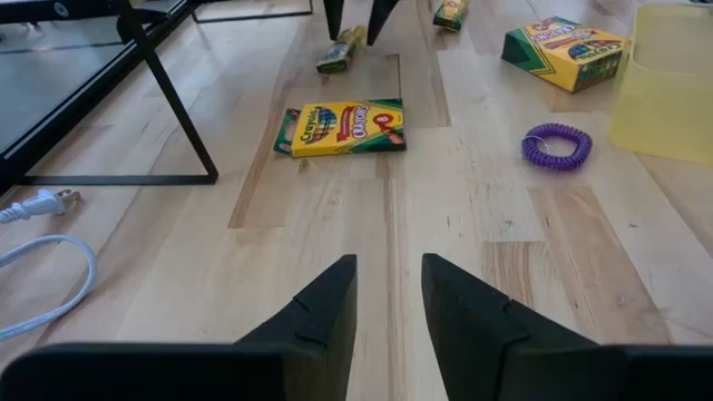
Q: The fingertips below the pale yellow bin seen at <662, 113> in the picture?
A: yes
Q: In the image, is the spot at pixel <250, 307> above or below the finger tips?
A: below
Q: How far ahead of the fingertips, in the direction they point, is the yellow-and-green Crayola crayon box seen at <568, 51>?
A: 27.0cm
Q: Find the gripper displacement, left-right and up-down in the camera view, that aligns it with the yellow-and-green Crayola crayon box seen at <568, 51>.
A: right by 18.6cm / up by 7.5cm
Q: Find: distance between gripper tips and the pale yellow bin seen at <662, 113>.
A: 25.3cm
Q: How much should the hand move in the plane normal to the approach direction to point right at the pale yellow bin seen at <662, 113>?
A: right by 19.7cm / up by 3.0cm
